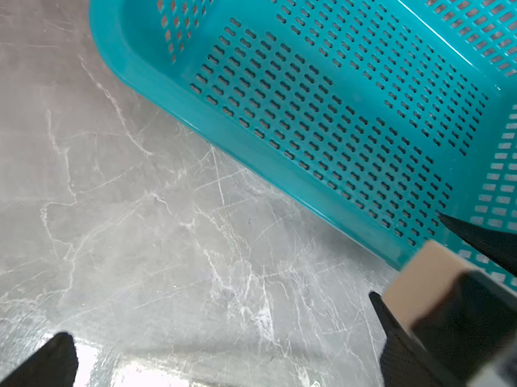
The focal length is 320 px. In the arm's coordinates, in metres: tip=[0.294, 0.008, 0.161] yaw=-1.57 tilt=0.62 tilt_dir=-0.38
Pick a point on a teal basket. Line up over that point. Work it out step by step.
Teal basket: at (422, 52)
Where the gripper would land: (181, 263)
Gap right in the picture ≈ 0.226 m
Gap up in the picture ≈ 0.178 m
Picture right, in the arm's axes = (cos(yaw), sin(yaw)) = (cos(-1.57), sin(-1.57)) = (0.001, -1.000)
Picture up, in the arm's axes = (-sin(yaw), cos(yaw)) = (1.000, 0.001)
Move = gap right * picture right + gap up * picture up = 0.226 * (0.001, -1.000) + 0.178 * (1.000, 0.001) = (0.178, -0.226) m
Goal = tip + move = (0.294, 0.008) + (0.178, -0.226) = (0.472, -0.218) m
Distance to move = sqrt(0.178^2 + (-0.226)^2) = 0.288 m
Lined up already (within 0.02 m)? 0.288 >= 0.02, so no
